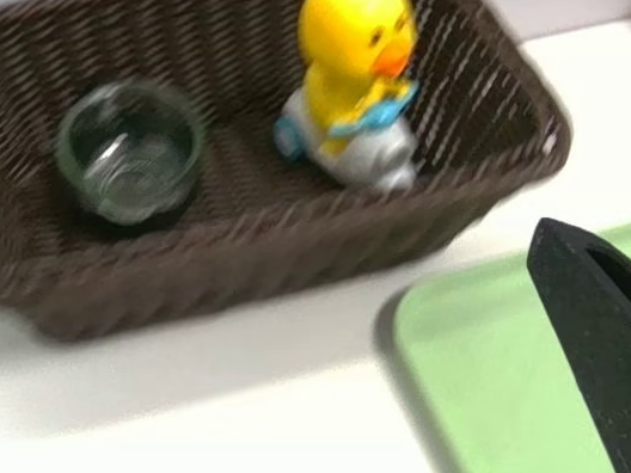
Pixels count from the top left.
depth at the white-blue scooter seen at 374,160: 42.5 centimeters
depth at the spot at pixel 228,434: 36.7 centimeters
depth at the spot at pixel 181,31: 45.2 centimeters
depth at the spot at pixel 85,374: 38.6 centimeters
depth at the spot at pixel 66,409: 37.2 centimeters
